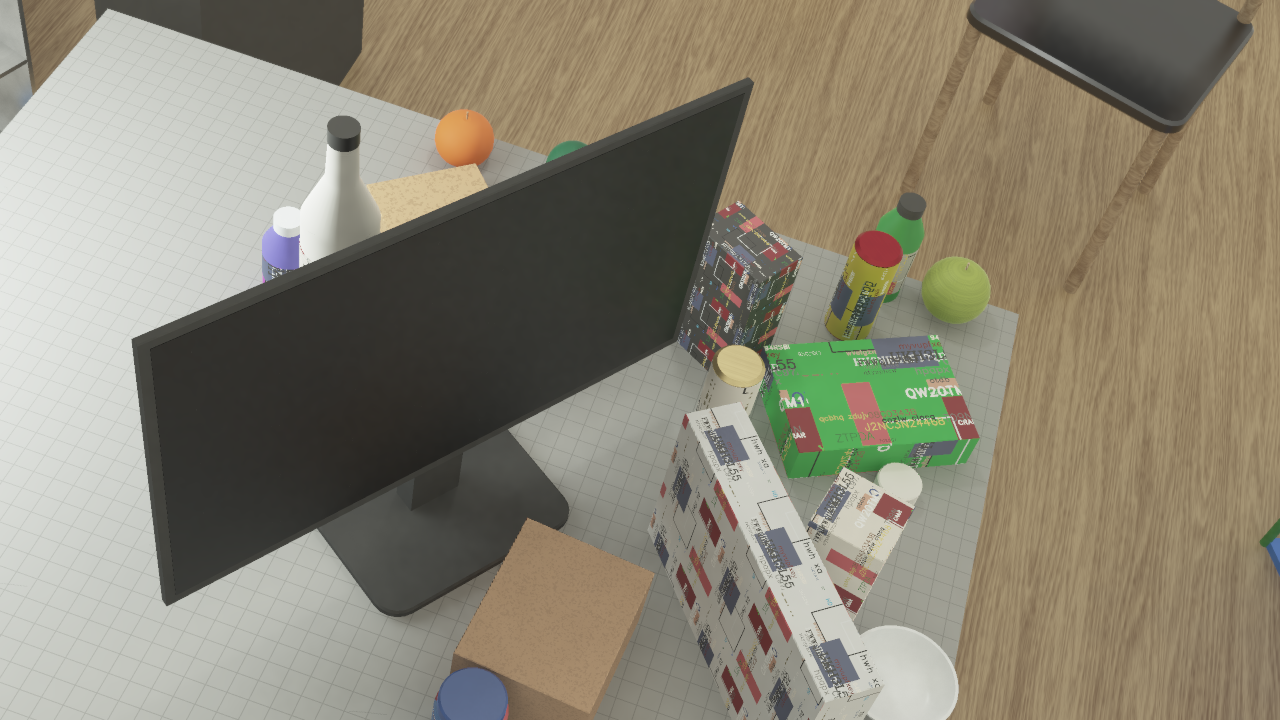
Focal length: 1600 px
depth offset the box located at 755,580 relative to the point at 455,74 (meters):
-1.87
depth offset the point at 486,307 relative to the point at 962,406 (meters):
-0.35
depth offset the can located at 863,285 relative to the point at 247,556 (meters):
0.33
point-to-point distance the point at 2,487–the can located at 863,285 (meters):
0.88
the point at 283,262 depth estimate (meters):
1.61
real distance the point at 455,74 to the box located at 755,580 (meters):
2.08
